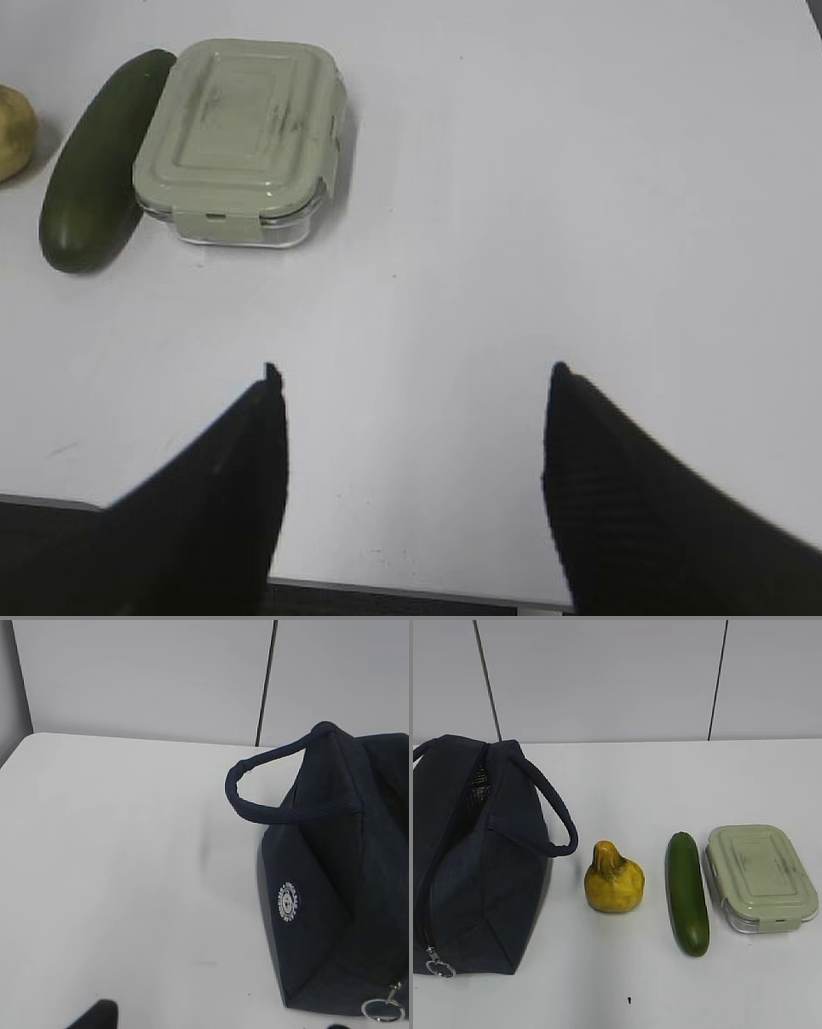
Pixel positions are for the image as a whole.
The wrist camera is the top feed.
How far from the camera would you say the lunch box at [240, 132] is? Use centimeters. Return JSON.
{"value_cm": 38.2}
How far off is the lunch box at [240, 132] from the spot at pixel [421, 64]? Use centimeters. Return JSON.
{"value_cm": 18.8}
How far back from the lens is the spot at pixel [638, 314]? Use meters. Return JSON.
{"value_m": 0.396}
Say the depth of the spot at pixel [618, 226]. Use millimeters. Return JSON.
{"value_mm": 430}
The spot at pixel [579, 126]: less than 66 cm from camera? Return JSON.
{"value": true}
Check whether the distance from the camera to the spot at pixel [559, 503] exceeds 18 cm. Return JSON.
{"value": false}
